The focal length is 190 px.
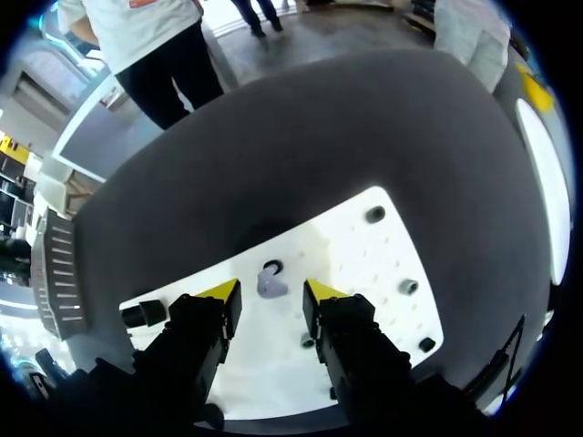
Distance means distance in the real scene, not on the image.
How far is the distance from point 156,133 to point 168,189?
1.469 meters

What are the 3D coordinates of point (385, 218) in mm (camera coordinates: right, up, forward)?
(78, -4, 127)

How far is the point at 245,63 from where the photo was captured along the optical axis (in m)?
1.238

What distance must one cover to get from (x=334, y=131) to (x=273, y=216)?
93mm

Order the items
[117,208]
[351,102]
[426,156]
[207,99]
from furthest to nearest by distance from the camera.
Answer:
[207,99]
[117,208]
[351,102]
[426,156]

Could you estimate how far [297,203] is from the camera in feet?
0.482

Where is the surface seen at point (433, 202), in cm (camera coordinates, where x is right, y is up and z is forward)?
(13.0, 0.8, 12.6)

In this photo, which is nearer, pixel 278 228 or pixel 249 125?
pixel 278 228

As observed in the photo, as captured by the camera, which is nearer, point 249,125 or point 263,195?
point 263,195

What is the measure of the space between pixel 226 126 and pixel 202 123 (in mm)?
35

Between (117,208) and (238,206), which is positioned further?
(117,208)

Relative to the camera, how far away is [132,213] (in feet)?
0.585

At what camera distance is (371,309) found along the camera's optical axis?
0.232 ft

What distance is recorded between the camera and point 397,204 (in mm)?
132

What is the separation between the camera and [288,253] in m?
0.134

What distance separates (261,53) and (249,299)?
1.839m

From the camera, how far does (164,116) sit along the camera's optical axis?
1.874 ft

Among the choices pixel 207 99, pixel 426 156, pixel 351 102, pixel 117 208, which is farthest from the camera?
pixel 207 99

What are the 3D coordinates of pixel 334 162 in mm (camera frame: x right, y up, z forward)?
(44, 41, 150)

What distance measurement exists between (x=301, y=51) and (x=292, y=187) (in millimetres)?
1673

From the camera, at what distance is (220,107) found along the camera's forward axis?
19.0cm

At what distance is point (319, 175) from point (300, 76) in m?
0.134

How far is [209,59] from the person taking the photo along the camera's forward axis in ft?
1.663
